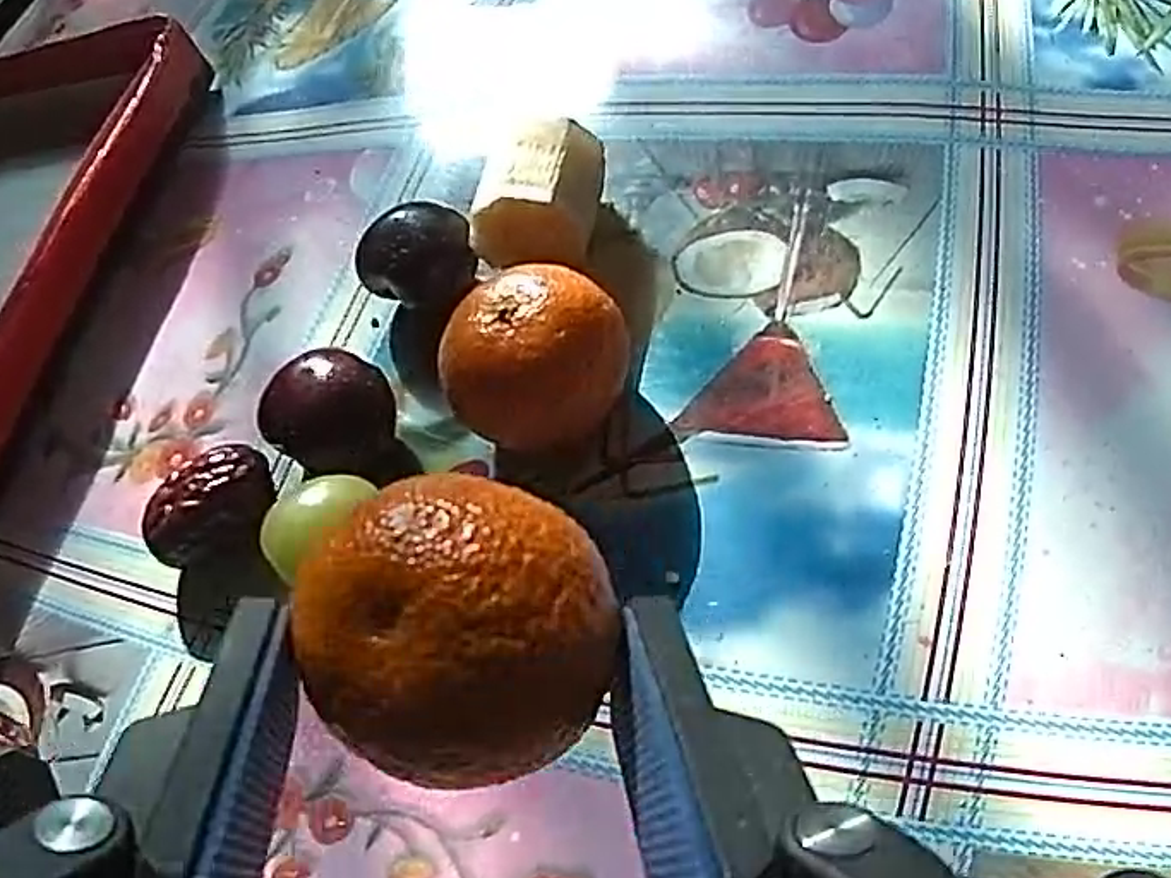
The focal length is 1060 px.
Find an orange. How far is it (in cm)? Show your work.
Position in the image: (453, 628)
Endpoints: (304, 685), (608, 577)
Apparent size = √((608 − 304)² + (685 − 577)²) = 323 px
True size ≈ 3.6 cm
Distance = focal length × true size ÷ apparent size = 1060 × 3.6 ÷ 323 = 11.8 cm
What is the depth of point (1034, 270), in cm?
19.0
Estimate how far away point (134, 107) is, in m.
0.305
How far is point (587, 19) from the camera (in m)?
0.292
